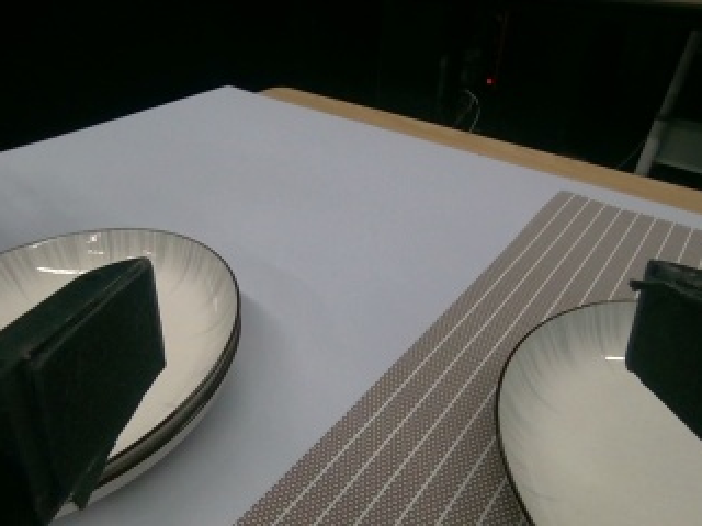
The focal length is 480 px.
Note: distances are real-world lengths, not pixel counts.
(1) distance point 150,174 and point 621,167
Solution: Looks like 5.3 ft.
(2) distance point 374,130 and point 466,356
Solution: Looks like 1.2 ft.
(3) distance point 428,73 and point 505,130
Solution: Looks like 1.5 ft.
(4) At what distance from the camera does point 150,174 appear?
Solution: Estimated at 1.5 ft.
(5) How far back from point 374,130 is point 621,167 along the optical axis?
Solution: by 3.5 ft
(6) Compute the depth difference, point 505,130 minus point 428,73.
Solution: Roughly 1.0 ft.
